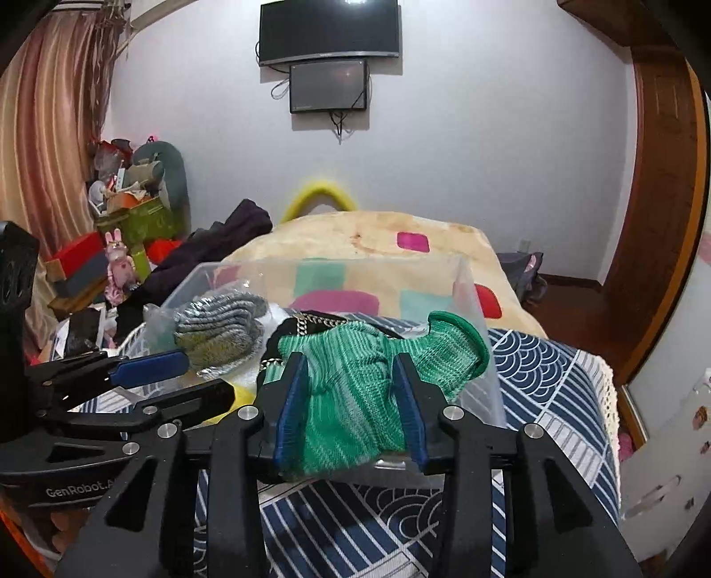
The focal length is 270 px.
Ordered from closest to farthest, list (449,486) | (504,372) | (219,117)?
(449,486)
(504,372)
(219,117)

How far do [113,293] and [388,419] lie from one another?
3.732ft

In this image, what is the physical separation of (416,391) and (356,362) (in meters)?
0.030

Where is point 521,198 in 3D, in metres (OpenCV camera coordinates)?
(1.032, -0.578, 1.314)

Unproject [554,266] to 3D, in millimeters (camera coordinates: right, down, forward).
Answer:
(1455, -203, 1520)

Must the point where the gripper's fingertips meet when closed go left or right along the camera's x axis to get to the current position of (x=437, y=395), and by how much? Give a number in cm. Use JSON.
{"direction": "right", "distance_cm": 2.9}

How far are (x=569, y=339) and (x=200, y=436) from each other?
67.03 inches

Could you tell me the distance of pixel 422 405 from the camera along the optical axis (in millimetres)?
80

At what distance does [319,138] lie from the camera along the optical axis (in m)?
1.287

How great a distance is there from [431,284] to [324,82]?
133.9 cm

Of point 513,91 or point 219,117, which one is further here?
point 219,117

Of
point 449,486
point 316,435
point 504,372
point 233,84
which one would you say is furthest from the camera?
point 233,84

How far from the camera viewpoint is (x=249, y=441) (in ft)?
0.217

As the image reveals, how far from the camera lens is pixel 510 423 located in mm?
161

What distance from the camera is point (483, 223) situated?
144.4 centimetres

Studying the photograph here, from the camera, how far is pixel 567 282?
61.32 inches

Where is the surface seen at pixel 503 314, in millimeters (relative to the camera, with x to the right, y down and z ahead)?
(303, 35, 471)

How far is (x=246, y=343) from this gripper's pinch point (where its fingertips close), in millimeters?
100

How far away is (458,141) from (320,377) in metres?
1.509

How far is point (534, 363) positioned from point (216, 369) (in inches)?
10.35

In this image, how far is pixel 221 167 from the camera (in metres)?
1.399

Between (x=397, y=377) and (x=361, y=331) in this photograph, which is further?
(x=361, y=331)

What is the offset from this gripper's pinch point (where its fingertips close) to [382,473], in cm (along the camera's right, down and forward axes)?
(1.9, 6.3, 0.1)

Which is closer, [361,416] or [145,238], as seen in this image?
[361,416]

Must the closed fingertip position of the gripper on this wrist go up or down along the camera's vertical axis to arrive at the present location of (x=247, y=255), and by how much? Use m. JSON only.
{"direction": "up", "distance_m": 0.129}

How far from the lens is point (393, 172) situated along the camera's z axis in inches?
53.23

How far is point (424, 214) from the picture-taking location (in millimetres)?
1466
